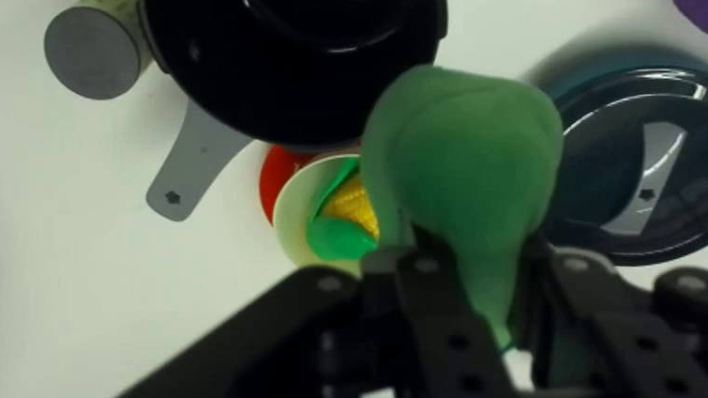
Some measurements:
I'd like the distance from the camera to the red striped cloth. I can't spot any red striped cloth.
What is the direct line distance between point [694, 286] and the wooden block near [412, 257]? No wooden block in view, so I can't say.
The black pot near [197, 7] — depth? 28.6 centimetres
